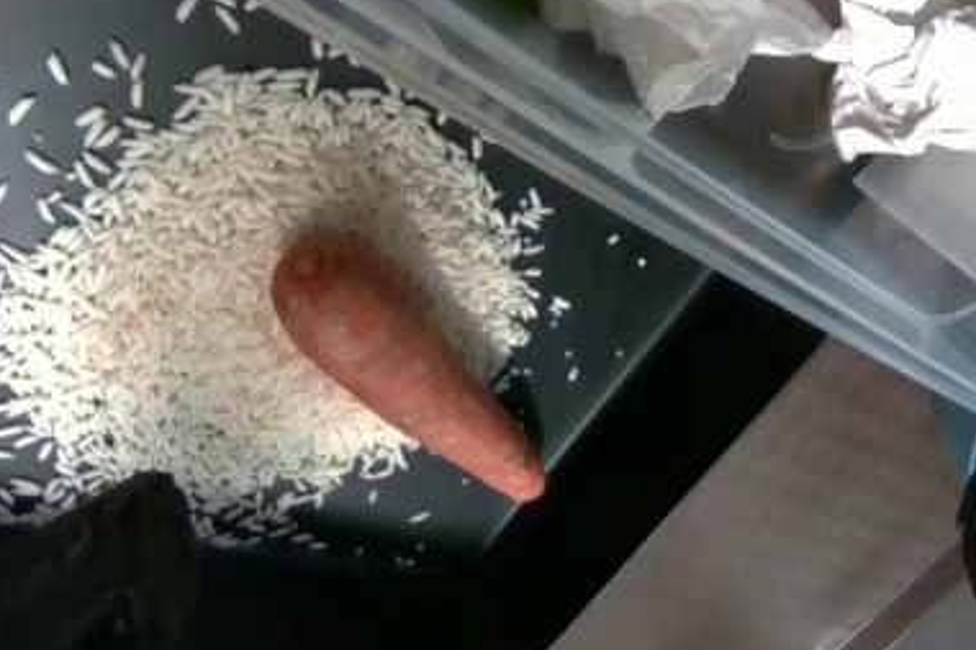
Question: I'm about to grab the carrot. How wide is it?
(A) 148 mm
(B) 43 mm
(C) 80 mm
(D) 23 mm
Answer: D

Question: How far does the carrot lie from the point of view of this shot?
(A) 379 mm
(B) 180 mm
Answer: B

